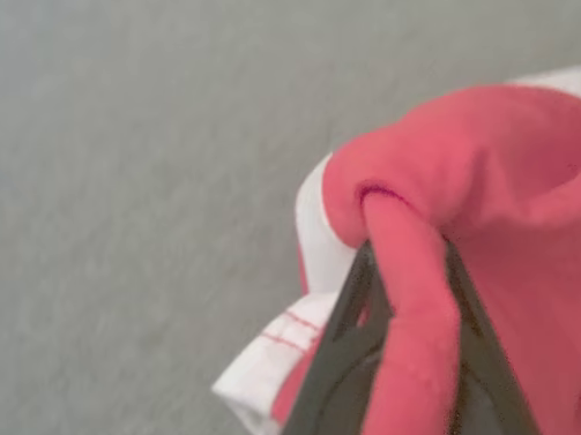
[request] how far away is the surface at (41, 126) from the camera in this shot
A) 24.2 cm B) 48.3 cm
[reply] A) 24.2 cm
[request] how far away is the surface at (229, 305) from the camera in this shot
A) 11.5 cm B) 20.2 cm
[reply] B) 20.2 cm
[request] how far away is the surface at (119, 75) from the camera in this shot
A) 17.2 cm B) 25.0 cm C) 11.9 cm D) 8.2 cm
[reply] B) 25.0 cm
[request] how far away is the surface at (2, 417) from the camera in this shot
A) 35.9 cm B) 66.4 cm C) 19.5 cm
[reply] C) 19.5 cm
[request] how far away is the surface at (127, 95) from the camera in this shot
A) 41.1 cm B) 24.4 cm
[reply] B) 24.4 cm
